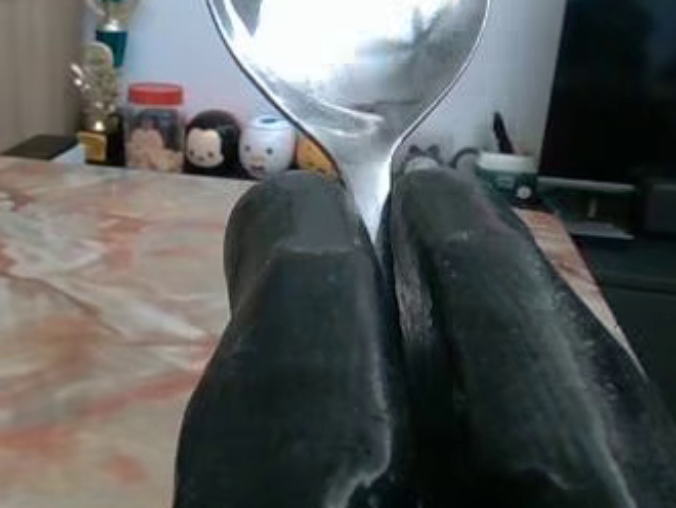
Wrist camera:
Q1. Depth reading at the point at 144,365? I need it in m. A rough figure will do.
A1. 0.47

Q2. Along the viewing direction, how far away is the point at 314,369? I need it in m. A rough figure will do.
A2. 0.06

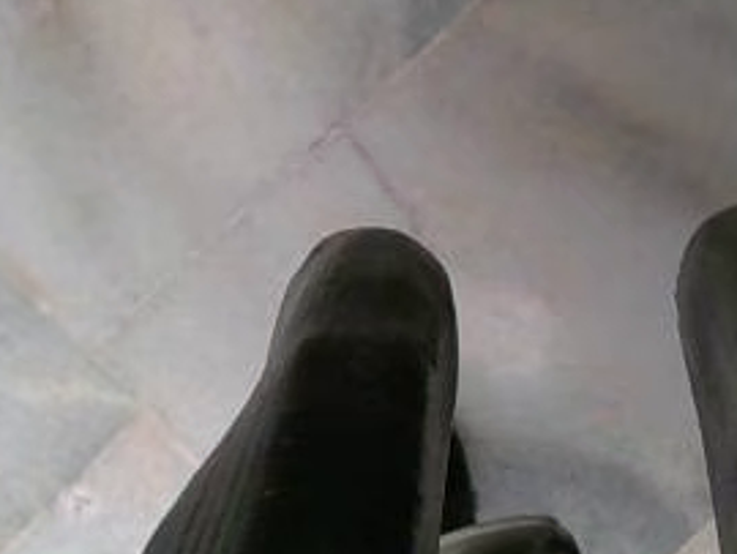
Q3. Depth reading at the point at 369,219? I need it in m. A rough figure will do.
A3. 0.65

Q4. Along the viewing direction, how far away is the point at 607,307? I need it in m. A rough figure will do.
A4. 0.65

